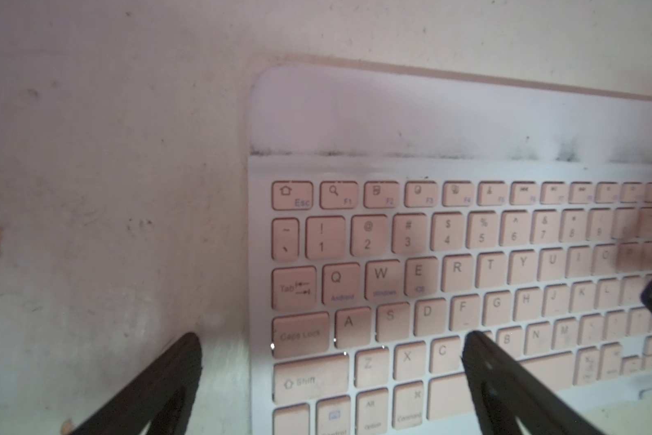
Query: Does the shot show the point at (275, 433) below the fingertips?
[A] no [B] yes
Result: B
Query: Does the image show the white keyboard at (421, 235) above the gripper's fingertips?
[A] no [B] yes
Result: B
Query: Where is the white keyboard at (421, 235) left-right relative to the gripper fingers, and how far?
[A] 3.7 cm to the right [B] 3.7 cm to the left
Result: A
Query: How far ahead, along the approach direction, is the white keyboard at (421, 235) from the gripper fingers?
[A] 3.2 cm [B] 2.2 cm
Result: A
